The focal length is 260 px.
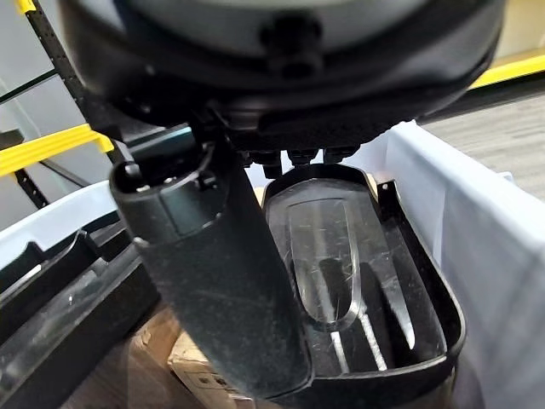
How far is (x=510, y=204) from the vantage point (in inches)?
3.89

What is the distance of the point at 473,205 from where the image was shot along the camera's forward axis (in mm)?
116

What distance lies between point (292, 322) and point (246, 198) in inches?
1.53

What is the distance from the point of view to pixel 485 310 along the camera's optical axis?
4.77 inches

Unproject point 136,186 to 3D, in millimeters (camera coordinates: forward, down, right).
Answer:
(58, -6, -31)

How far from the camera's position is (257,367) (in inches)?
3.05

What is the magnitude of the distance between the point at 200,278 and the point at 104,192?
482mm

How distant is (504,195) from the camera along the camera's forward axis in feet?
0.341

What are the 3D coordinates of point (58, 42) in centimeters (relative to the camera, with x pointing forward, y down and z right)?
(70.9, -48.1, -60.3)

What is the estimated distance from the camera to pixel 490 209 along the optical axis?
0.347 feet

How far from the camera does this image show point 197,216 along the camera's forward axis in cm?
5.6

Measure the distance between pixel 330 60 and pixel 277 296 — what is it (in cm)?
5.7

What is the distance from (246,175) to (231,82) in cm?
2.4

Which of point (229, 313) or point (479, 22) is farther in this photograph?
point (229, 313)

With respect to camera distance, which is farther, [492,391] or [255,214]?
[492,391]

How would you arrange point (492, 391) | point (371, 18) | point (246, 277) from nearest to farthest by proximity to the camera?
point (371, 18), point (246, 277), point (492, 391)

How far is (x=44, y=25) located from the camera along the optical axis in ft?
2.172

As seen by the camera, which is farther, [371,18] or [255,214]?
[255,214]

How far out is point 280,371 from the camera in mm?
79

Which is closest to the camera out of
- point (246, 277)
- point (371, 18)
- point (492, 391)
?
point (371, 18)

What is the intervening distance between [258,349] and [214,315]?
0.018 metres

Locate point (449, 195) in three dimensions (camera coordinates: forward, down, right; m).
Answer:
(0.137, -0.009, 0.095)
